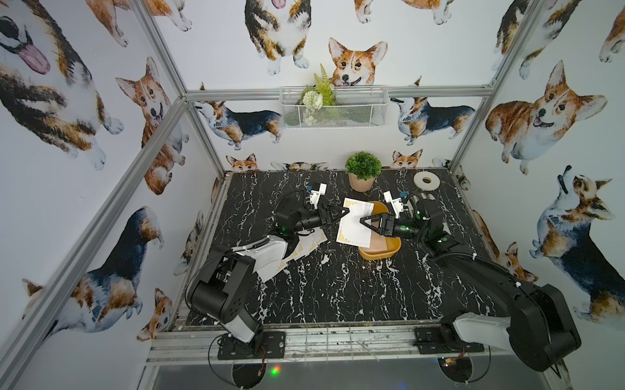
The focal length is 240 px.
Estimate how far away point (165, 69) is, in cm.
84.0
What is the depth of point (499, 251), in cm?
96.9
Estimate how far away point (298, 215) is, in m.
0.696
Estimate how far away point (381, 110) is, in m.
0.982
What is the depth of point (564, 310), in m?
0.431
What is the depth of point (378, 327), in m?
0.799
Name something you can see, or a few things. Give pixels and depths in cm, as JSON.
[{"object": "potted green plant", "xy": [362, 168], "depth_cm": 101.3}, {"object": "aluminium frame rail", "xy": [190, 90], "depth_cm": 93.8}, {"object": "white tape roll", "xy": [418, 178], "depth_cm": 121.1}, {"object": "artificial fern with flower", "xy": [313, 98], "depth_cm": 83.7}]
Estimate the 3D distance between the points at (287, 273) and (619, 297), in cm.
89.8
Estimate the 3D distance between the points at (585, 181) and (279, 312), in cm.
96.5
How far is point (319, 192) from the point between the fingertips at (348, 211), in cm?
11.2
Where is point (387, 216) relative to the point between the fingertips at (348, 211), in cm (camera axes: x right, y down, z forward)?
10.8, 1.0, -7.6
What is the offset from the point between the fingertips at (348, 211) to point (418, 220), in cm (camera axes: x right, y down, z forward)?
17.8, 1.3, -13.0
